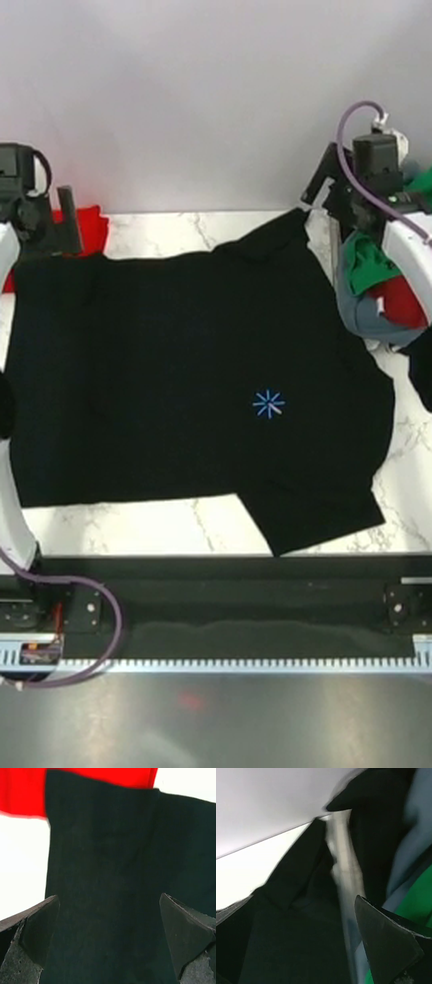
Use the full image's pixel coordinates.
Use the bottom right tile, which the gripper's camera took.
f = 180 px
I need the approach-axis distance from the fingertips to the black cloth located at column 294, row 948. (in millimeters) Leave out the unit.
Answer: 26
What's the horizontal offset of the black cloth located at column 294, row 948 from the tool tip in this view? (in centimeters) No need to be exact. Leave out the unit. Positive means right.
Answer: -2
